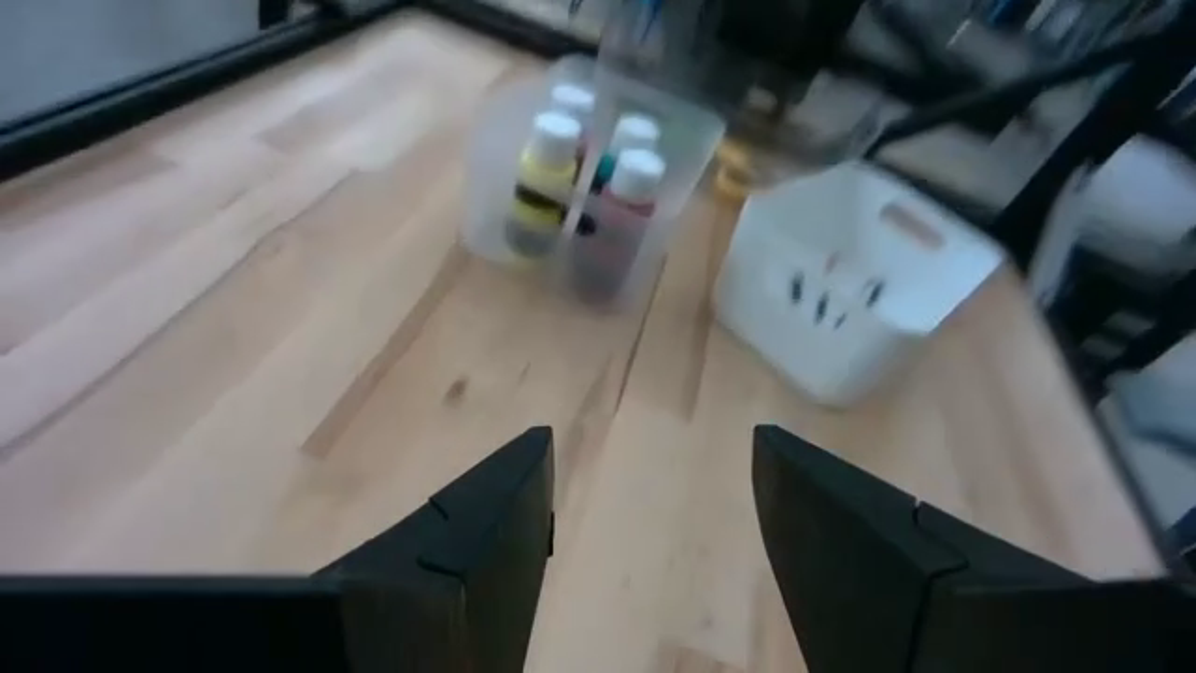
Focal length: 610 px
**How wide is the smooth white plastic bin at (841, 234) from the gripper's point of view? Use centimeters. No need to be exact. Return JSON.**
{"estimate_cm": 14}

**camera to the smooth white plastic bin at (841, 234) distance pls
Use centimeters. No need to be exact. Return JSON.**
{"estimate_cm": 52}

